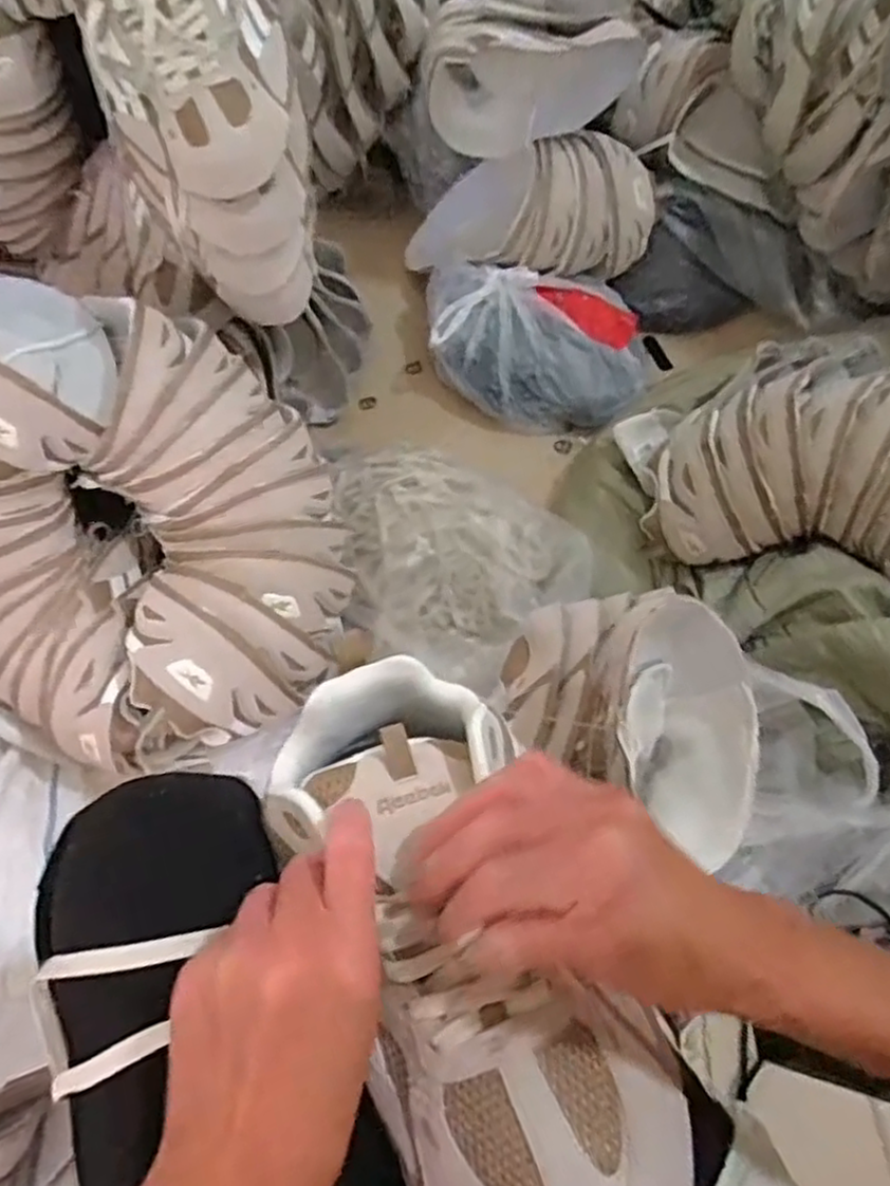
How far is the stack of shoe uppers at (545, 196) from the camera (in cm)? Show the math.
Edge pixels: (430, 210), (655, 220)
Real size ≈ 28.6 cm
Size in pixels = √((655 − 430)² + (220 − 210)²) = 225 px
Focal length ≈ 760 px
Distance = focal length × real size / size in pixels = 760 × 28.6 / 225 = 96.6 cm
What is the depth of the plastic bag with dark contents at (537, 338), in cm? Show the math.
Edge pixels: (427, 345), (643, 347)
Real size ≈ 26.5 cm
Size in pixels = √((643 − 427)² + (347 − 345)²) = 216 px
Distance = focal length × real size / size in pixels = 760 × 26.5 / 216 = 93.2 cm
